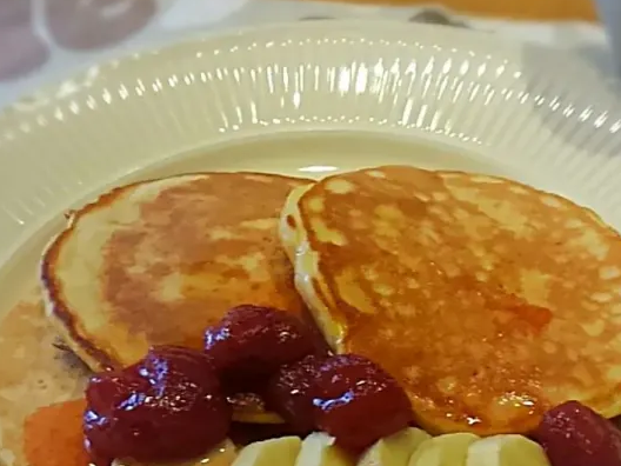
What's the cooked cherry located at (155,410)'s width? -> 3.2 centimetres.
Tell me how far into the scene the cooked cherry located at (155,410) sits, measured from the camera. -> 35.7 centimetres.
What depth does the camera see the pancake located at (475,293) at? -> 39.5 centimetres.
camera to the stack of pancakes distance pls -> 39.1 centimetres.
